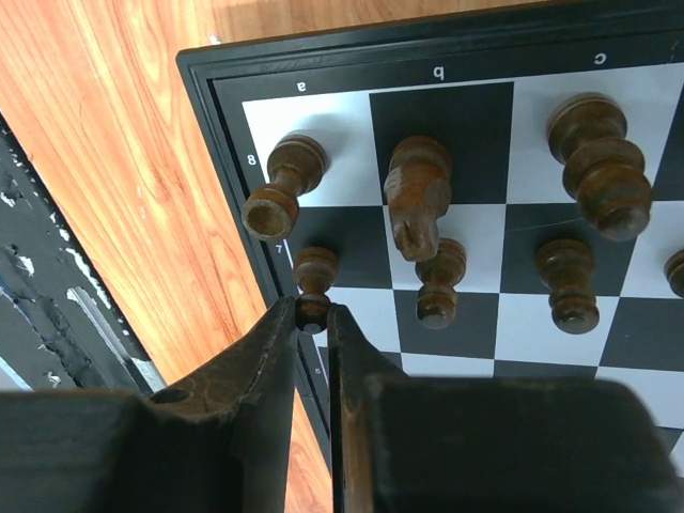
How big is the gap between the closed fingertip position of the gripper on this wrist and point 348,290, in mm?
23

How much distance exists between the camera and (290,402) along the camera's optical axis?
0.125 metres

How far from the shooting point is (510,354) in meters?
0.173

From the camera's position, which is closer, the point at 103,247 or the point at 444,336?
the point at 444,336

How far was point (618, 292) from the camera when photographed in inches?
5.66

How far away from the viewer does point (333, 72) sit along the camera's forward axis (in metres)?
0.117

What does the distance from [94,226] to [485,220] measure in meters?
0.169

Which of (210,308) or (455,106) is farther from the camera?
(210,308)

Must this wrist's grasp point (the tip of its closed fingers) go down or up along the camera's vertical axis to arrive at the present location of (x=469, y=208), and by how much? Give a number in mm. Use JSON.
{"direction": "up", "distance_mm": 31}

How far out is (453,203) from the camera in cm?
13.5

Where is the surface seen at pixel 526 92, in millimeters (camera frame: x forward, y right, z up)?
(111, 44, 40)

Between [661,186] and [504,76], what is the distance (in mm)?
51

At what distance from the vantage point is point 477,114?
117 millimetres

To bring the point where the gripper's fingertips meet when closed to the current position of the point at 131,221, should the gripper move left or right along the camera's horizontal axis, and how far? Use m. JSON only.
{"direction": "left", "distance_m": 0.082}

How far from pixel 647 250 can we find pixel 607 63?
2.26 inches

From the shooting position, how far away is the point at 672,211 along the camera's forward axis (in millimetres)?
123

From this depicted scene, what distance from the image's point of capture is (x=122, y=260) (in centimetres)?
21.6

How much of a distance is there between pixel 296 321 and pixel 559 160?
83 millimetres

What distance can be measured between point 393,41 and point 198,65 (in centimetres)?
5.3

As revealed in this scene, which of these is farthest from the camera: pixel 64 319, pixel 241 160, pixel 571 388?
pixel 64 319

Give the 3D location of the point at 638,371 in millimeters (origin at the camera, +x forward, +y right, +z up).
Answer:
(164, 105, -41)

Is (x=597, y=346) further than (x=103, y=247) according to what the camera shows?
No

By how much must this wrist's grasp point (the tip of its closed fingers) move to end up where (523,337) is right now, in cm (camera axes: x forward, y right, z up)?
(1.6, 7.5, -1.2)

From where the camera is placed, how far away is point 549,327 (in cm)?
16.0

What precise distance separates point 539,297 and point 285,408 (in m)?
0.090

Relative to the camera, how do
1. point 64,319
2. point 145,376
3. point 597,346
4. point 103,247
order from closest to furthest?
point 597,346
point 103,247
point 64,319
point 145,376

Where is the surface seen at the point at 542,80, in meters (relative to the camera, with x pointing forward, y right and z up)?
(0.109, 0.047, 0.042)
